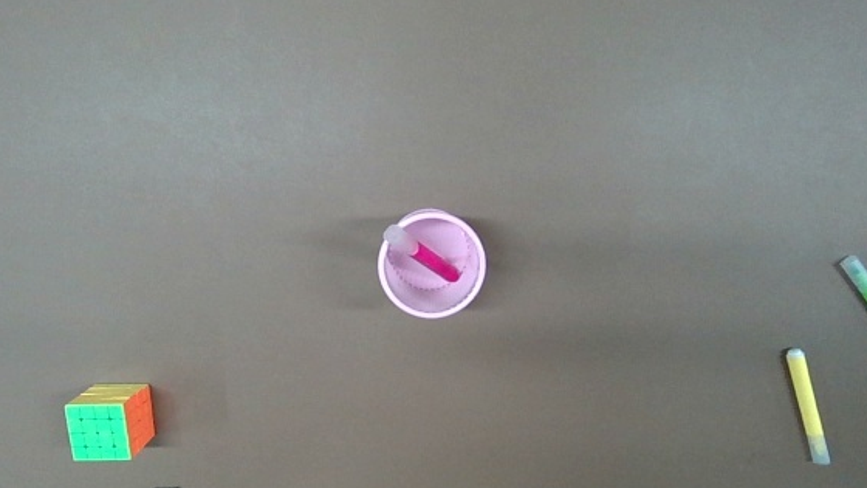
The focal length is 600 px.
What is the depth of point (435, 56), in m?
0.557
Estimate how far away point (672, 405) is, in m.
0.623
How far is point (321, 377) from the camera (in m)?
0.625
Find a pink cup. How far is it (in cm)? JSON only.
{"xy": [460, 251], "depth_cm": 58.5}
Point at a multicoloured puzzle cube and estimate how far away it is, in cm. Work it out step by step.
Position in the image: (109, 419)
Edges: (109, 384), (109, 459)
Span in pixels = 459 − 384 = 75 px
Real span ≈ 7.5 cm
Distance = focal length × real span / span in pixels = 600 × 7.5 / 75 = 60.0 cm
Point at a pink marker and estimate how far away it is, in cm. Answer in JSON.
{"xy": [401, 240], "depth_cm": 49.1}
